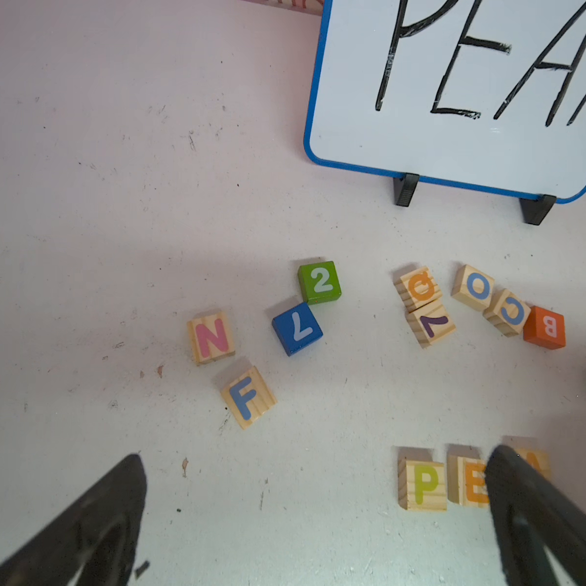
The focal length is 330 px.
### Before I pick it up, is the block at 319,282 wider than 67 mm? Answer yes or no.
No

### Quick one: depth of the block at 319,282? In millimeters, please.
The block at 319,282 sits about 268 mm away.

